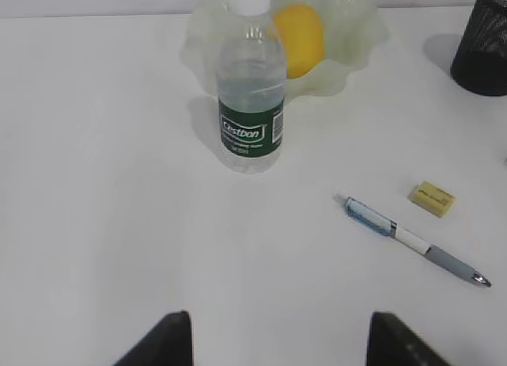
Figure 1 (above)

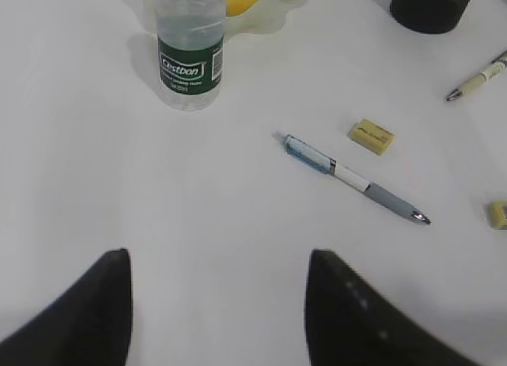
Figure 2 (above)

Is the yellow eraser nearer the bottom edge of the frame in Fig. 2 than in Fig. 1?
no
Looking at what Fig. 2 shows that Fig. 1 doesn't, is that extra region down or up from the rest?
down
